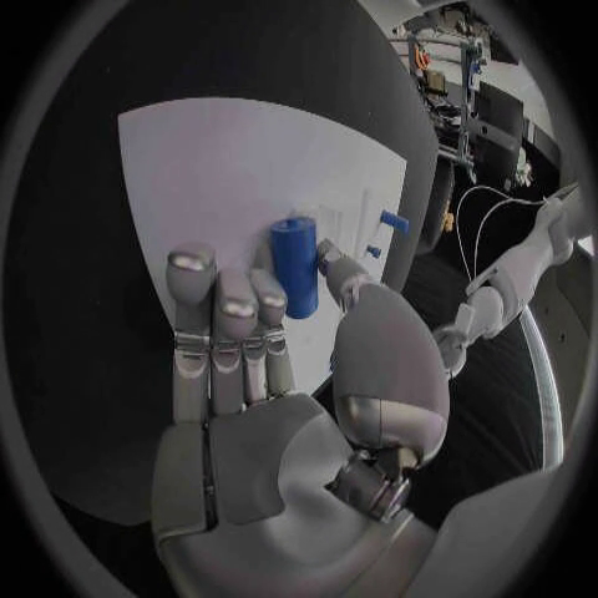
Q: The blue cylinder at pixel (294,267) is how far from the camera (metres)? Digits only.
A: 0.120
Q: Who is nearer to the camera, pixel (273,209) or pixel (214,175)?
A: pixel (214,175)
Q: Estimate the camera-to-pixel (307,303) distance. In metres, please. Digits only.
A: 0.137
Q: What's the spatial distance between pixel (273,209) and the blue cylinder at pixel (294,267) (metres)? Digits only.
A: 0.040
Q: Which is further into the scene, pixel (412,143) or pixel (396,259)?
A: pixel (396,259)
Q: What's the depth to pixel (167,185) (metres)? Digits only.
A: 0.069
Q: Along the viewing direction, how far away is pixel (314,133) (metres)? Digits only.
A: 0.112
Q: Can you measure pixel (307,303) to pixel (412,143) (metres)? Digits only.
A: 0.361
